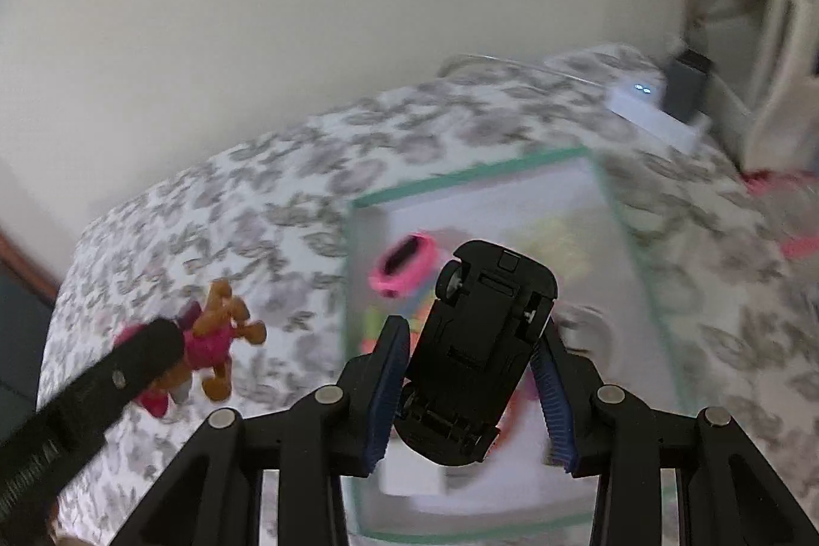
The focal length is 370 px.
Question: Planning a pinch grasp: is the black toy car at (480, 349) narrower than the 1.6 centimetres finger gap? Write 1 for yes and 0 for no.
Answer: 0

